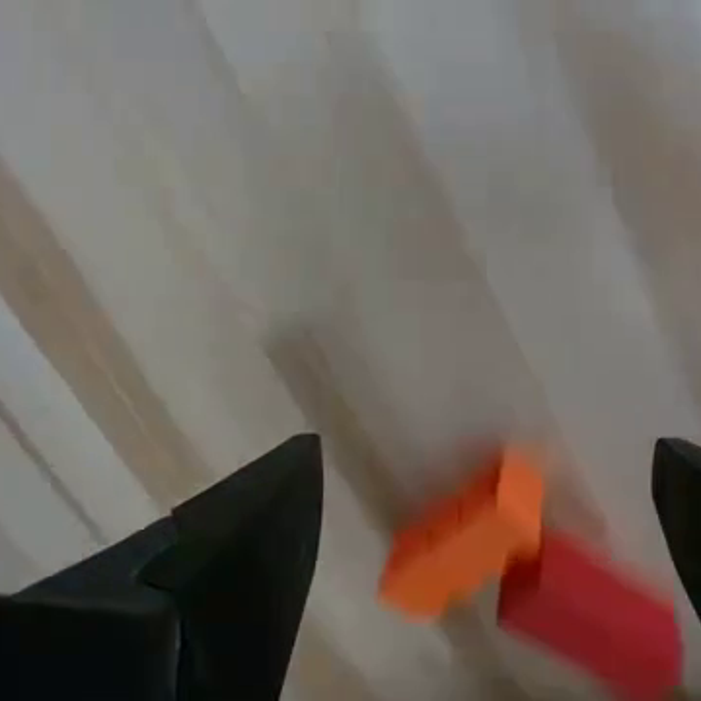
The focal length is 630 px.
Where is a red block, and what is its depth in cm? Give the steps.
Position in the image: (577, 606)
Endpoints: (572, 661), (620, 577)
Span in the image = √((620 - 572)² + (661 - 577)²) = 97 px
Physical span ≈ 3.4 cm
Depth = focal length × physical span / span in the image = 630 × 3.4 / 97 = 22.1 cm
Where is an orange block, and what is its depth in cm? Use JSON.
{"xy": [478, 528], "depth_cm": 20.7}
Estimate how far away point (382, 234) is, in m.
0.204
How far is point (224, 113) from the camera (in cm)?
19.7
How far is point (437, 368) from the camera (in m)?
0.220
